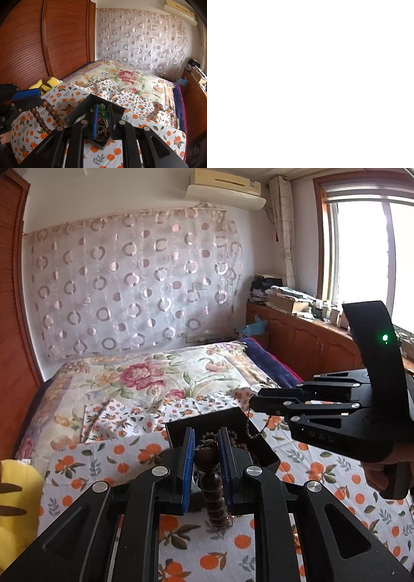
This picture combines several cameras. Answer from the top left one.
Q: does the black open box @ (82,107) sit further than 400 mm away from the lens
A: No
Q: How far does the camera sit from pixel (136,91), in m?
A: 0.77
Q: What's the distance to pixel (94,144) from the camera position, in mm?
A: 149
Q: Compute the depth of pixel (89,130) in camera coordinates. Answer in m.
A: 0.07
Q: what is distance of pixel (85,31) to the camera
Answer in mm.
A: 963
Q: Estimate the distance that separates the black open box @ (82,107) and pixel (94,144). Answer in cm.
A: 13
